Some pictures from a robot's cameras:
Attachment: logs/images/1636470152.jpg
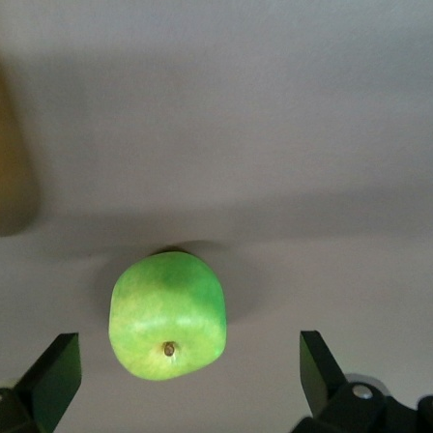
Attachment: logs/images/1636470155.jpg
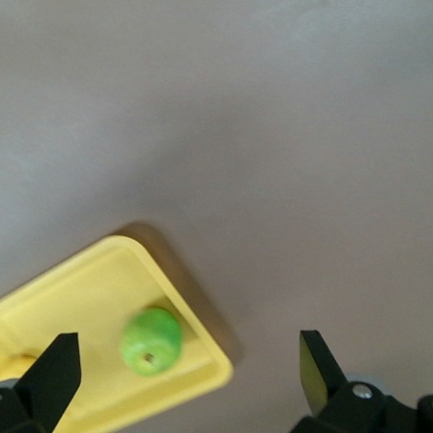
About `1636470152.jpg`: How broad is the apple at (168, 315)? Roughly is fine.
8 centimetres
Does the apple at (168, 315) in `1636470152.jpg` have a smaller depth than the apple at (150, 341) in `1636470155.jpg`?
Yes
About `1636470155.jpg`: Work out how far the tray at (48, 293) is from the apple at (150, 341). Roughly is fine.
17 centimetres
